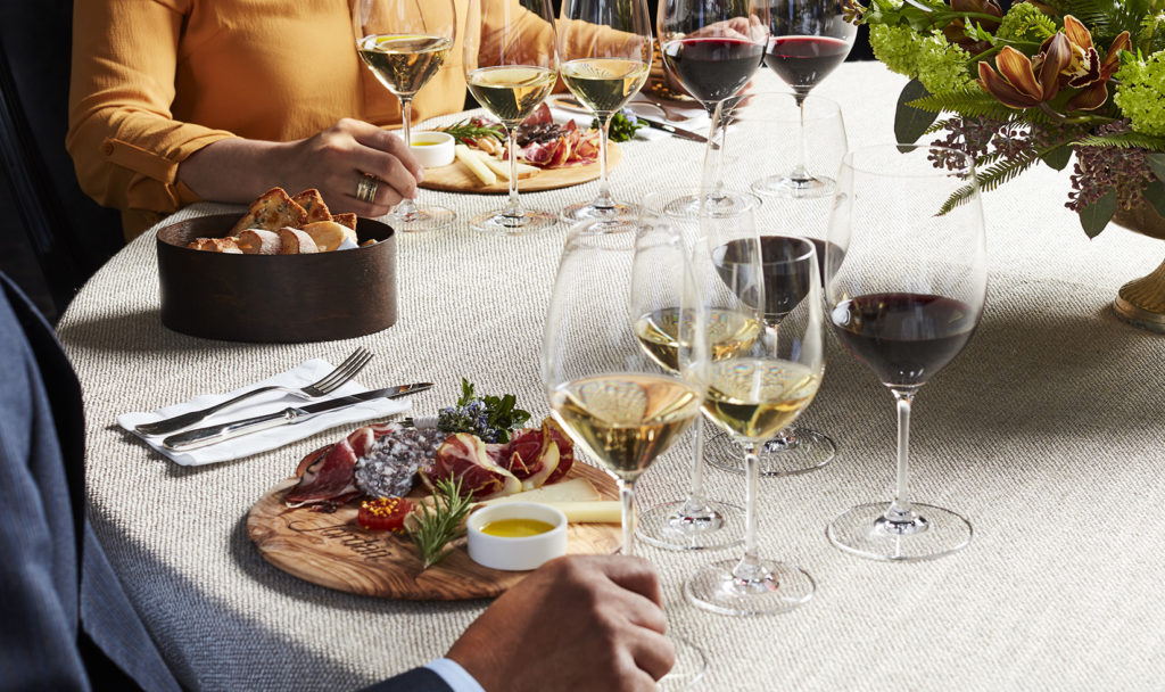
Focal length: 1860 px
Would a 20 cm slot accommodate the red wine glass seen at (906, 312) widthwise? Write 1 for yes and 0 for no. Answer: 1
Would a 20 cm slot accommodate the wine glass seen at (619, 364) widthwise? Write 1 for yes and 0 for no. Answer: 1
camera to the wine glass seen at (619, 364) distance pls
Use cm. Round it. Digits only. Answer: 98
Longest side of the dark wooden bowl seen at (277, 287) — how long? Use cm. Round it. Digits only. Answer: 17
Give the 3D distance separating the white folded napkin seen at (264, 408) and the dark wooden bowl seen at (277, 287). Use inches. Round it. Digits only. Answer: 6
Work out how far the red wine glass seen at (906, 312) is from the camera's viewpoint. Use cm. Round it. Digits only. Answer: 106
